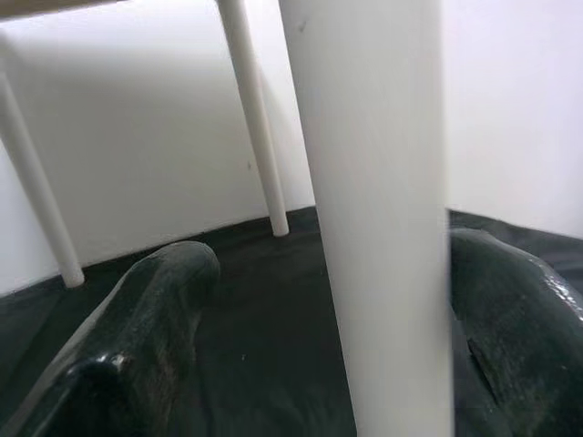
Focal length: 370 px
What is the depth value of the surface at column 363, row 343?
Approx. 94 millimeters
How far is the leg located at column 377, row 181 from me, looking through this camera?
Approx. 82 millimeters
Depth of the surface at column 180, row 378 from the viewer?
Approx. 74 millimeters
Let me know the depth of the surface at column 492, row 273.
Approx. 75 millimeters
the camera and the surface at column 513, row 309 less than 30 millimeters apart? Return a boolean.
False
